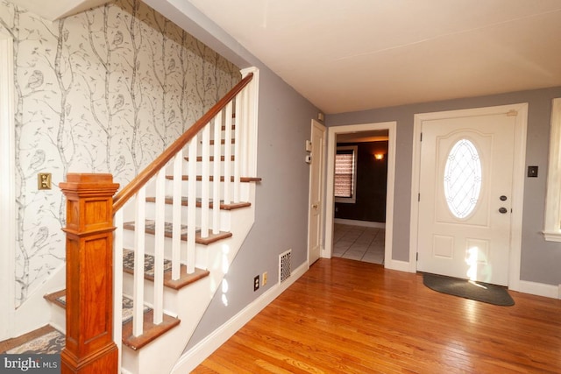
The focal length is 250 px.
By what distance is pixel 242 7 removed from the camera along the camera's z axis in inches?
61.0

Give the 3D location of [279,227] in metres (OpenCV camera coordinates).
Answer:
(-0.01, 0.43, 2.63)

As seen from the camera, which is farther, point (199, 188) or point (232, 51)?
point (199, 188)

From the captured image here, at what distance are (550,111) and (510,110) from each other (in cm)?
32

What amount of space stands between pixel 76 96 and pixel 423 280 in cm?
395

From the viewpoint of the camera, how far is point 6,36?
1.49m

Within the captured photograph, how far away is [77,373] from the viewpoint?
1.00 metres

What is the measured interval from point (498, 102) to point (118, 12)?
3994 mm

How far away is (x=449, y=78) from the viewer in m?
2.48

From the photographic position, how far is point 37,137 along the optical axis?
5.38 feet

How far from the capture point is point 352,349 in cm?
181

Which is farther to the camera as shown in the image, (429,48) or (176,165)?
(429,48)

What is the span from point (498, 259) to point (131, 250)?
12.8 ft

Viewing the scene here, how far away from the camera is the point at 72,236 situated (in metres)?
1.00

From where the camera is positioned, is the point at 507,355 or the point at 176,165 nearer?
the point at 176,165

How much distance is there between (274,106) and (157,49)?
125cm

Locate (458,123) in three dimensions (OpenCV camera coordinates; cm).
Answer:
(223, -79, 309)

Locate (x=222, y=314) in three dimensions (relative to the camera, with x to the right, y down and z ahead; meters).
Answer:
(-0.44, 0.95, 1.85)

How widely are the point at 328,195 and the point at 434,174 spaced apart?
4.76ft

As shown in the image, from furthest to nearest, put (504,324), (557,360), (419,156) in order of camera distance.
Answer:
1. (419,156)
2. (504,324)
3. (557,360)

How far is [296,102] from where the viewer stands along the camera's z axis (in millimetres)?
2922

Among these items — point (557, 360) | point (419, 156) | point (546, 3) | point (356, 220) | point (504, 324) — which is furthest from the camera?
point (356, 220)

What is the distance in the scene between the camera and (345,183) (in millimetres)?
7004
